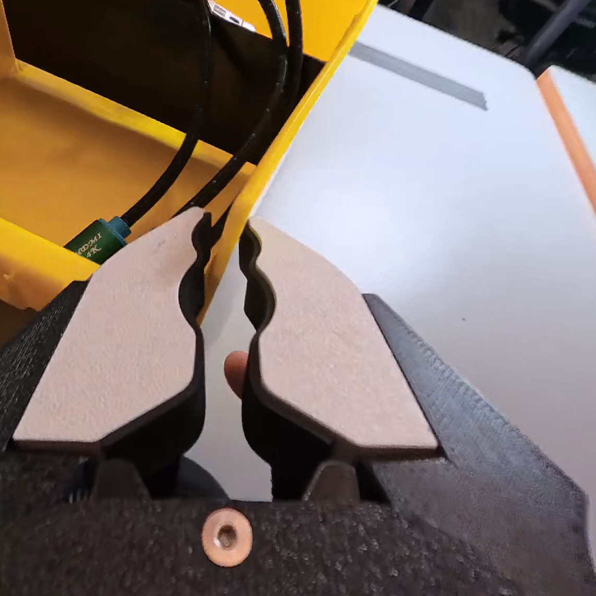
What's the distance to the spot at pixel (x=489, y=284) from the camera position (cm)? 33.1 cm
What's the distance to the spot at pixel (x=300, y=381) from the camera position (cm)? 7.7 cm
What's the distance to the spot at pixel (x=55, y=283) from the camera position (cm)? 12.2 cm
